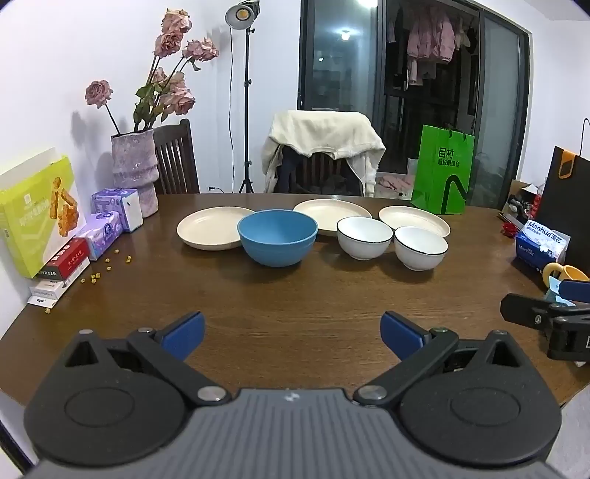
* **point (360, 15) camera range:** 1596 millimeters
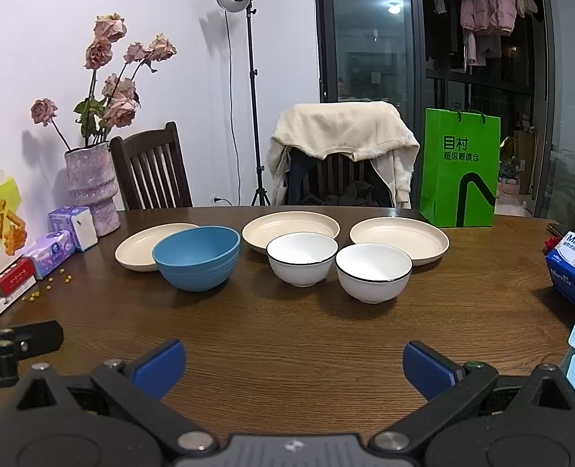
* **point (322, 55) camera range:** 1905 millimeters
